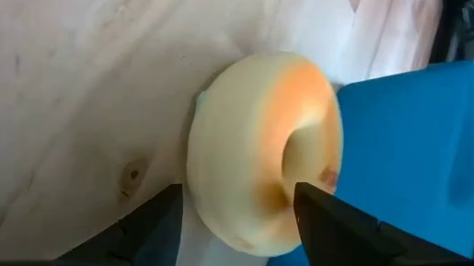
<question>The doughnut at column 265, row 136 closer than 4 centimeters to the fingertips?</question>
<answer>Yes.</answer>
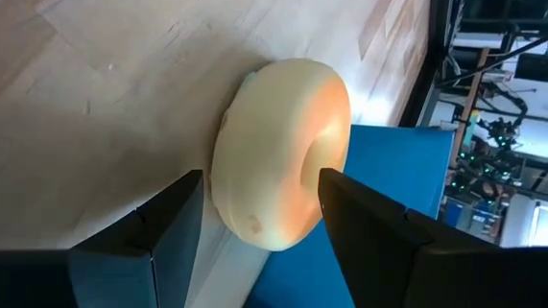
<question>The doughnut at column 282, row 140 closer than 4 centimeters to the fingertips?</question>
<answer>Yes.</answer>
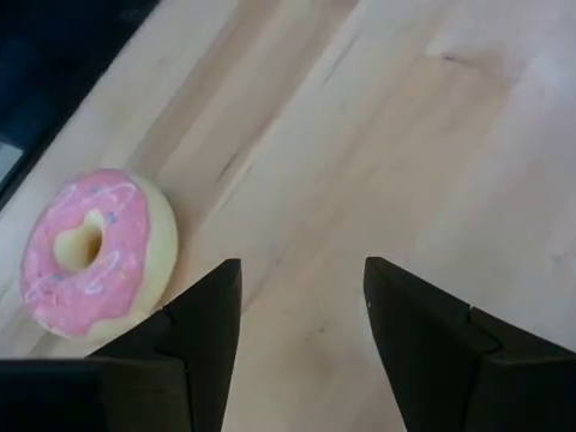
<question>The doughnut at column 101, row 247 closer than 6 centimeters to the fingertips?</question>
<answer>No.</answer>
